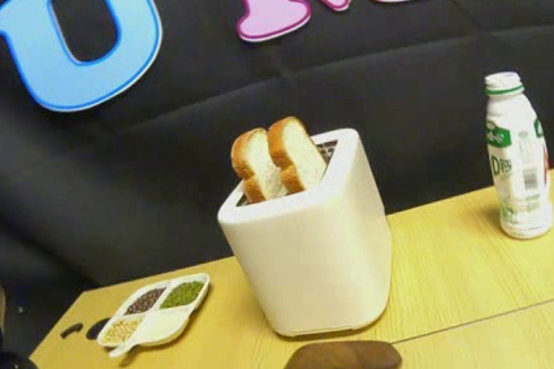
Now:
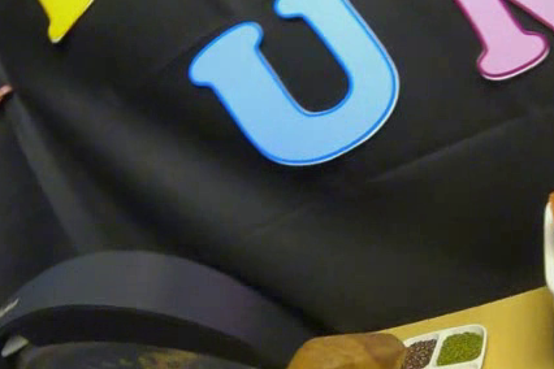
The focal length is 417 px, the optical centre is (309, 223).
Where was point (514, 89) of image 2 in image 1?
[269, 51]
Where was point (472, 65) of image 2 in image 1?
[233, 26]
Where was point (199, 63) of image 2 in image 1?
[0, 13]
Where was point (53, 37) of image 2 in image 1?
out of view
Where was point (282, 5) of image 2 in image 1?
out of view
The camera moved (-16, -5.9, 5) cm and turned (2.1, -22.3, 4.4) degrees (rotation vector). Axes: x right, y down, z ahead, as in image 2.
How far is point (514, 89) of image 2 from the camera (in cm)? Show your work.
In image 1: (269, 51)
Lens distortion: too large to triangulate
Estimated depth ≈ 54.7 cm
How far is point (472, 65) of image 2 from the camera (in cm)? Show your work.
In image 1: (233, 26)
Lens distortion: too large to triangulate
Estimated depth ≈ 55.4 cm
